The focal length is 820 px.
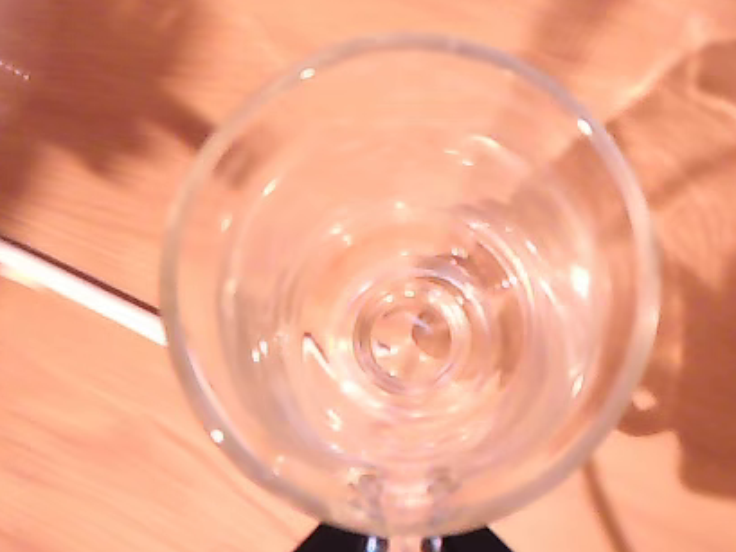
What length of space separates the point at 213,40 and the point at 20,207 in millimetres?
97

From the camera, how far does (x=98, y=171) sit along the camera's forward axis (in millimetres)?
295

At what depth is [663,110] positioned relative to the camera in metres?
0.23

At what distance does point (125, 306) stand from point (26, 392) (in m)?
0.06

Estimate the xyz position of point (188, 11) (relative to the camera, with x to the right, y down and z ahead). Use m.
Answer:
(-0.060, -0.088, 0.282)

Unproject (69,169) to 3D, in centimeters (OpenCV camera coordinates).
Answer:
(-10.6, -3.8, 29.9)

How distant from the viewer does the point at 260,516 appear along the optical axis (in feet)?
0.89

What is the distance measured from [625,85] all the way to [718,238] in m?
0.05

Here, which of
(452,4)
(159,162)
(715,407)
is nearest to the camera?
(715,407)

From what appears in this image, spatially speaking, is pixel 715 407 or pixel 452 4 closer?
pixel 715 407

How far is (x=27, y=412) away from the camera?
30.6 centimetres

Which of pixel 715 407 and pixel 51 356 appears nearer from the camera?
pixel 715 407

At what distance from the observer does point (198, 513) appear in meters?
0.28

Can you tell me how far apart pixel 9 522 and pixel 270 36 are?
0.667ft

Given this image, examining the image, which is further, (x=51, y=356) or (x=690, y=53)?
(x=51, y=356)

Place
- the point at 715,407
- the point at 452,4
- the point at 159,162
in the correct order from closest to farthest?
1. the point at 715,407
2. the point at 452,4
3. the point at 159,162

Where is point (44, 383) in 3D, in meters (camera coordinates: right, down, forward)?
(-0.119, 0.040, 0.303)

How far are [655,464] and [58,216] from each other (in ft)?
0.72

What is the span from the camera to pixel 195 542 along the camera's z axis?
28.0cm

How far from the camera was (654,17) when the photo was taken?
22.9cm

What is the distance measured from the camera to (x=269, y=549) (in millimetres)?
270

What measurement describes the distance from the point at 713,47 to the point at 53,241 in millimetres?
226

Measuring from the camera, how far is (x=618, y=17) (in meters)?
0.23
